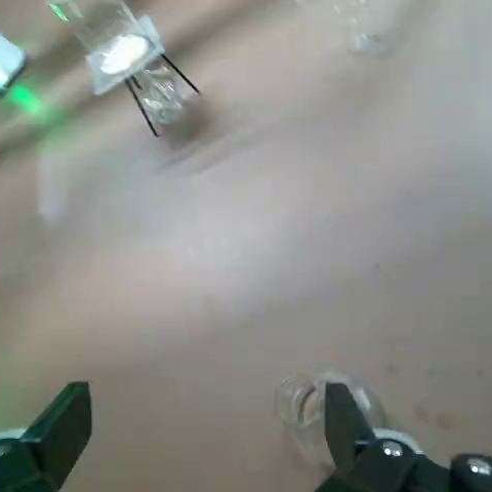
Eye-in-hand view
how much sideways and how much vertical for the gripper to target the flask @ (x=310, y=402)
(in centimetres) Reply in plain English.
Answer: Correction is 8.8 cm right and 13.6 cm down.
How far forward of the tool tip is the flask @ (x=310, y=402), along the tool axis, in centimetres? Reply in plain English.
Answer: 24.3 cm forward.
